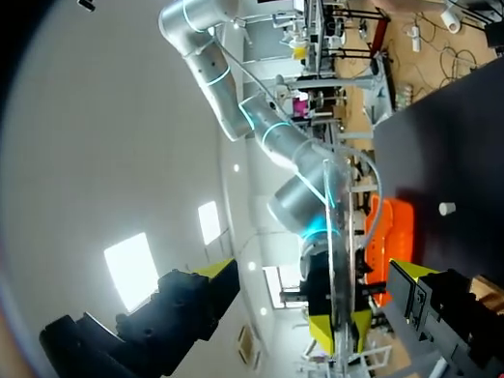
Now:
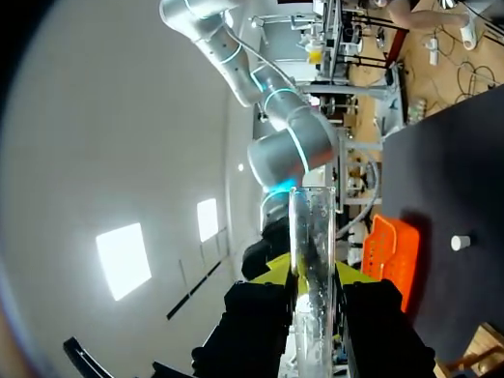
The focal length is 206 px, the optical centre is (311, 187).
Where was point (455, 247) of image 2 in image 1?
[442, 213]
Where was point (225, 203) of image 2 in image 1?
[224, 205]
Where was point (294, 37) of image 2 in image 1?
[276, 34]
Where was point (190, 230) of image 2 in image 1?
[193, 234]
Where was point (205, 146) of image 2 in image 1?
[199, 150]
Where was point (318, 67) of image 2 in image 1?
[303, 62]
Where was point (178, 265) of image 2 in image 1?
[185, 270]
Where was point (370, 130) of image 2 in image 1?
[360, 120]
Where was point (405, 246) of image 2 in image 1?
[401, 219]
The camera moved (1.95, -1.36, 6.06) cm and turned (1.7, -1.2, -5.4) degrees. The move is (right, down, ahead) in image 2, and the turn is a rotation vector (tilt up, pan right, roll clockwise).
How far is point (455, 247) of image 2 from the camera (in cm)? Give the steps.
Same point in image 1: (442, 213)
Lens distortion: too large to triangulate
Depth: about 23.8 cm
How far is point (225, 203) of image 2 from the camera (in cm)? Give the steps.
Same point in image 1: (224, 205)
Lens distortion: too large to triangulate
Depth: about 369.8 cm
